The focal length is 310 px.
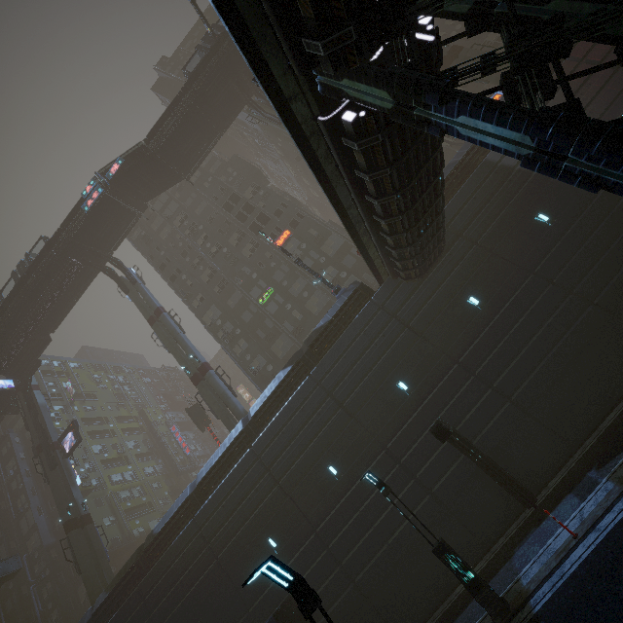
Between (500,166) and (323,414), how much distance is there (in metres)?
17.7

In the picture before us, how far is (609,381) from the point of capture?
14.0 metres

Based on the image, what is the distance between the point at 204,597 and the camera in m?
18.6

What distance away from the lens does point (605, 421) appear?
13375 mm

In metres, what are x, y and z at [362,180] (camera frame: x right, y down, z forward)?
(1.72, -4.41, 10.50)

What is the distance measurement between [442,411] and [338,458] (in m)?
6.30

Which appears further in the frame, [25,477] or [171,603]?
[25,477]

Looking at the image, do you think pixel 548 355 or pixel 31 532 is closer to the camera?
pixel 548 355

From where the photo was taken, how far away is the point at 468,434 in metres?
15.3

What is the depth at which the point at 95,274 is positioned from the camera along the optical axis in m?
37.0

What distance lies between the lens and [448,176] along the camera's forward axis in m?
19.8

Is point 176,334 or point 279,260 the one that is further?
point 279,260

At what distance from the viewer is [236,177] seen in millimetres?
43156

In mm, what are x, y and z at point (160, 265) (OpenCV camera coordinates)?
(-20683, -6318, 42562)

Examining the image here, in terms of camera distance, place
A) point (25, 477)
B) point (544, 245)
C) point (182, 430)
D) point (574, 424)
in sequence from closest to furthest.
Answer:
1. point (574, 424)
2. point (544, 245)
3. point (25, 477)
4. point (182, 430)

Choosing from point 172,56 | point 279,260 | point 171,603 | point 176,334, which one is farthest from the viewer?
point 172,56

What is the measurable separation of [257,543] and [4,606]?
44.8 m

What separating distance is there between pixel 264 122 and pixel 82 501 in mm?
42766

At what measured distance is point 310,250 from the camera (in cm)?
3353

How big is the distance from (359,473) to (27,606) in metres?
48.9

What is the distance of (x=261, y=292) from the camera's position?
3462 cm

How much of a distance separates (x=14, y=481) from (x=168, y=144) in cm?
4965

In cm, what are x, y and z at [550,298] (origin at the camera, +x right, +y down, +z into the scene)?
(1186, -65, 1545)
